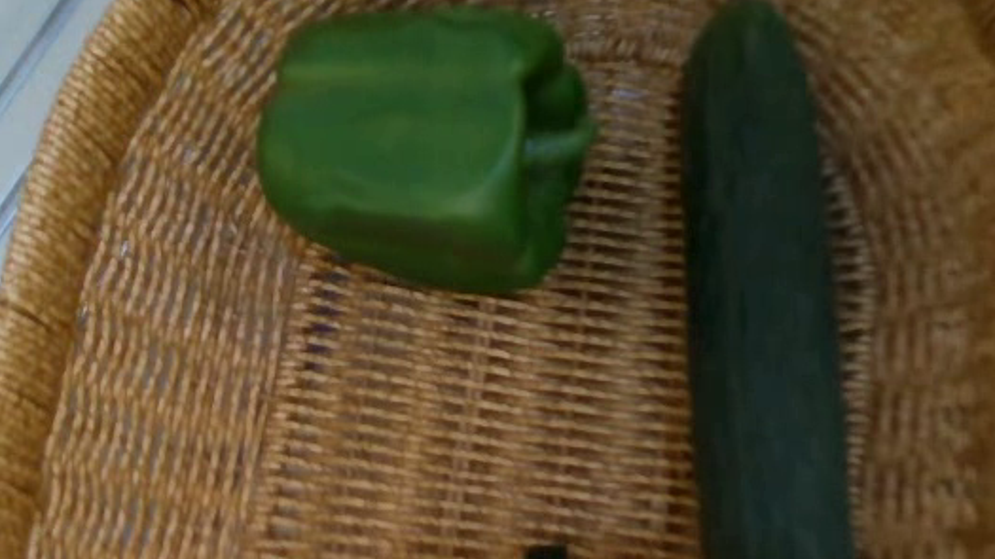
Question: If I'm looking through this camera, how far away is the green pepper at (x=425, y=141)? Give it in inches. Return JSON.
Answer: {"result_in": 11.4}

Question: For this image, determine the depth of the cucumber at (x=766, y=396). Give it in inches. Return JSON.
Answer: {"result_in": 10.7}

Question: Find the true width of the green pepper at (x=425, y=141). Give it in inches. Return JSON.
Answer: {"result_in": 3.3}

Question: How long would a straight line from the cucumber at (x=766, y=396) to the green pepper at (x=425, y=141) be? Give it in inches. Return JSON.
Answer: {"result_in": 4.2}

